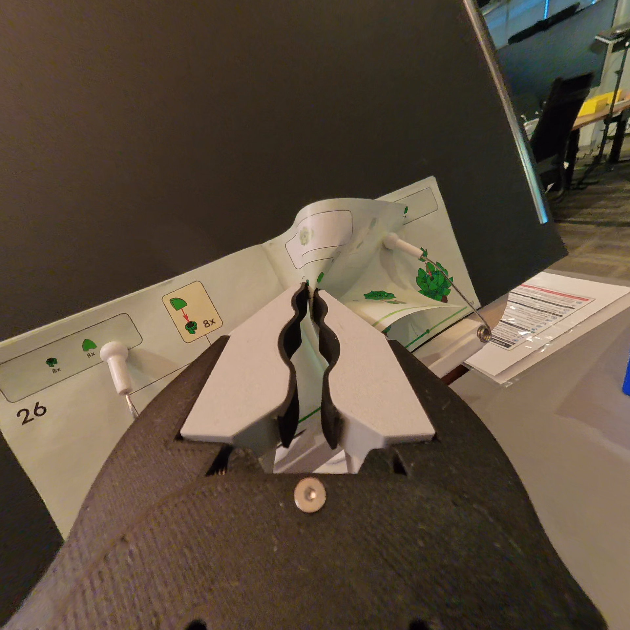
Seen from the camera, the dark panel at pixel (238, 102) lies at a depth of 14.5 cm.
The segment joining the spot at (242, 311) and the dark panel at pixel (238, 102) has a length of 11.5 cm.
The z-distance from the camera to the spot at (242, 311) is 13.8 cm.
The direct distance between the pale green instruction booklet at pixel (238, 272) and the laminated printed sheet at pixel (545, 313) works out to 45.3 cm.
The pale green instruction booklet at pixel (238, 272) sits 13.9 cm from the camera.
